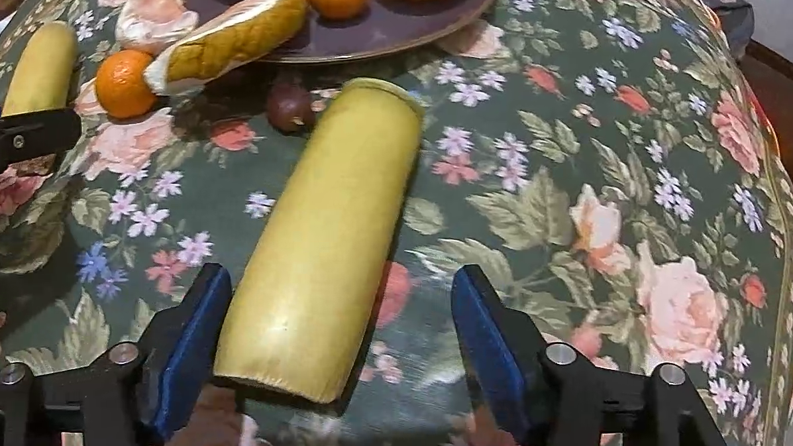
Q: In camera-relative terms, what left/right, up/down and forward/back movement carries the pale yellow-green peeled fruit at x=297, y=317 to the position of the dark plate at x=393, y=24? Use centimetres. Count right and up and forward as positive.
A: (3.9, 11.4, 11.1)
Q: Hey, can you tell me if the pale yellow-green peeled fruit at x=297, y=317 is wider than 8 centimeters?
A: No
